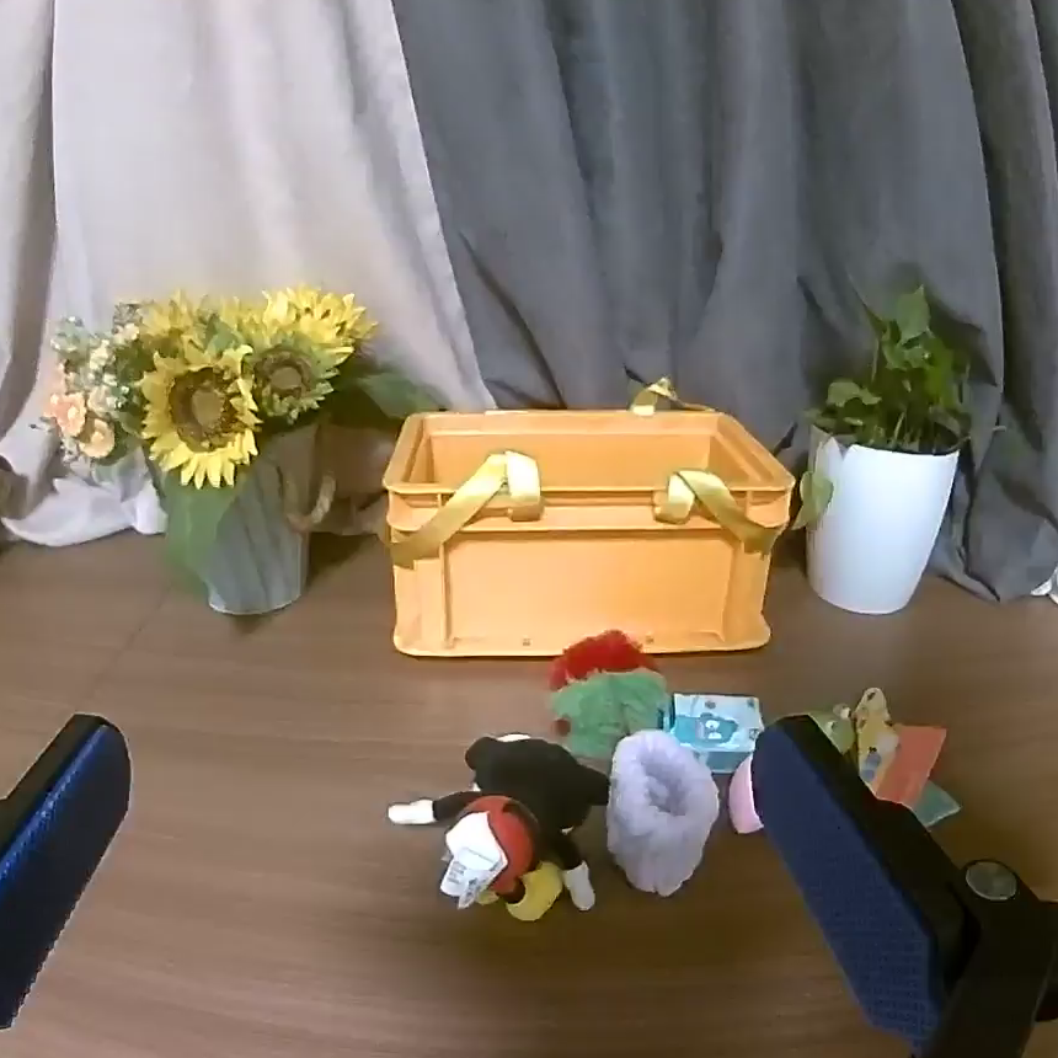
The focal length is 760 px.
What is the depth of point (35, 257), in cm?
69.0
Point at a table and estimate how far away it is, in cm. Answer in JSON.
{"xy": [263, 962], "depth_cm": 32.4}
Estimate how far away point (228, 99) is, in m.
0.611
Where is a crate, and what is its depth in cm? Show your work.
Pixel: (580, 550)
Endpoints: (381, 538), (786, 528)
Span in the image = √((786 − 381)² + (538 − 528)²) = 405 px
True span ≈ 29.1 cm
Depth = focal length × true span ÷ span in the image = 760 × 29.1 ÷ 405 = 54.6 cm
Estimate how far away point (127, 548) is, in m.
0.778
